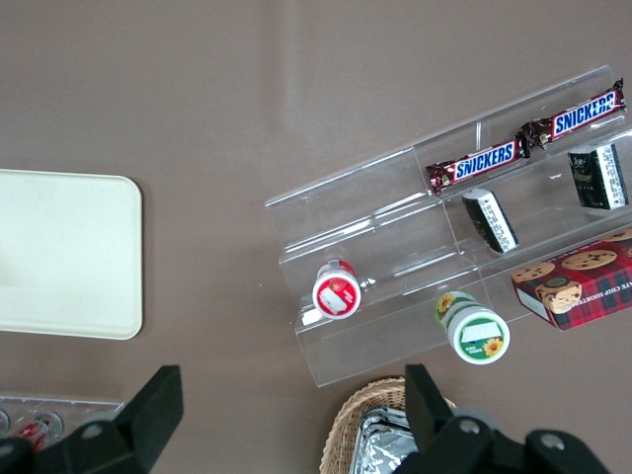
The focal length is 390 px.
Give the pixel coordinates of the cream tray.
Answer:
(59, 252)

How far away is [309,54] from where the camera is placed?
0.544m

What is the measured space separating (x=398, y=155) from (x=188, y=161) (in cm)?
30.6

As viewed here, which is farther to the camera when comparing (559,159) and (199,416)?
(199,416)

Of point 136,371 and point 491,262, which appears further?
point 136,371

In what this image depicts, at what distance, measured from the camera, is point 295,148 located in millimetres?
565

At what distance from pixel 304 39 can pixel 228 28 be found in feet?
0.349

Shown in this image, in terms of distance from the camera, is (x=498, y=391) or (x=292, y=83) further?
(x=498, y=391)

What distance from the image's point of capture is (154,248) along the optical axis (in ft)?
1.959

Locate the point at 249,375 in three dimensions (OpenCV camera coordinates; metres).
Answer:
(-0.115, 0.223, 0.618)

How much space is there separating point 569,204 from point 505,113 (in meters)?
0.159

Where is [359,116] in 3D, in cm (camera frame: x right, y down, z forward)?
(5.4, -16.7, 55.4)

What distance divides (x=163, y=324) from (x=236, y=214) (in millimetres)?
210

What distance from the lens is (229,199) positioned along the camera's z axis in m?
0.580

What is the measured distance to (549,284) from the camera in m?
0.372

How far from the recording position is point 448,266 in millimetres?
568

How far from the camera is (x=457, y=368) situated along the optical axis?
60.1 cm

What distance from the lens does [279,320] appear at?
60.3 centimetres
